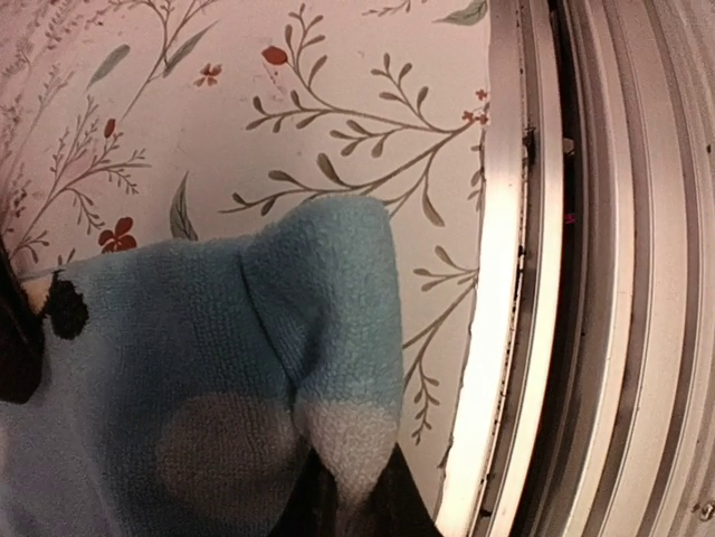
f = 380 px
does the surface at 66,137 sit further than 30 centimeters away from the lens nope
